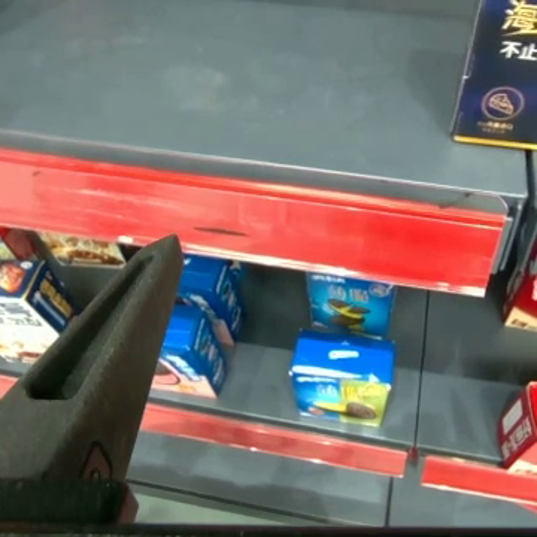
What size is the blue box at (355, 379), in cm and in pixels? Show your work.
Real size ≈ 9.9 cm
Opposite edges: (291, 370), (392, 385)
Size in pixels = sqrt((392 - 291)^2 + (385 - 370)^2) = 102 px
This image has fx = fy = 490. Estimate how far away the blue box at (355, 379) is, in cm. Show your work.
Distance = focal length * real size / size in pixels = 490 * 9.9 / 102 = 47.6 cm
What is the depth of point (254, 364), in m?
0.609
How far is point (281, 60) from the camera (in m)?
0.265
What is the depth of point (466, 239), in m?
0.213
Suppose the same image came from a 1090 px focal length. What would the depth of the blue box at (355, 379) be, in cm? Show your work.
Distance = focal length * real size / size in pixels = 1090 * 9.9 / 102 = 105.8 cm
